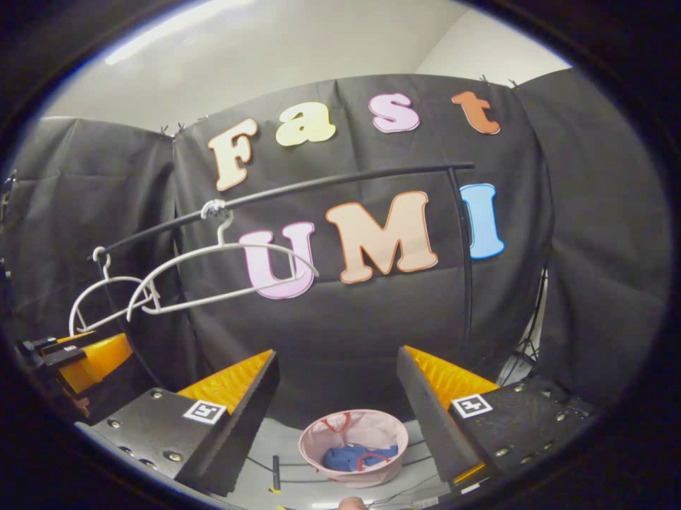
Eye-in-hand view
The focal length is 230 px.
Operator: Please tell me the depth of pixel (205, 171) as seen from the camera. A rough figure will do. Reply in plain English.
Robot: I'd estimate 861mm.
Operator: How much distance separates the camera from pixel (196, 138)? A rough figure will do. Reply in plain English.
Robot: I'd say 843mm.
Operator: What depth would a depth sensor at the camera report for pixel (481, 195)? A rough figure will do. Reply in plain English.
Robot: The depth is 664mm.
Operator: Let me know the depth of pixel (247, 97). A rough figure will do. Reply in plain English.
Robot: Its depth is about 797mm.
